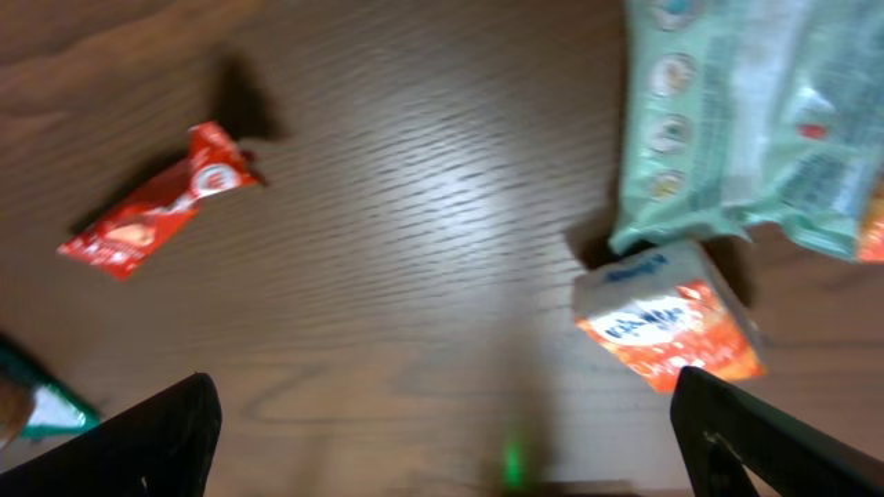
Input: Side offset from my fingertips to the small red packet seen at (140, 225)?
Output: 0.142 metres left
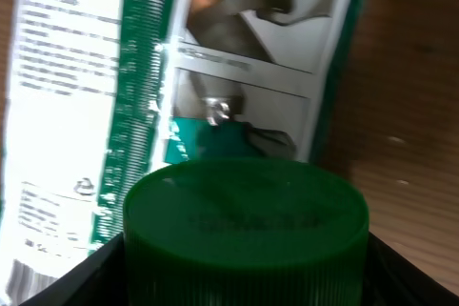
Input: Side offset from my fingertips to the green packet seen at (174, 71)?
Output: 0.024 metres left
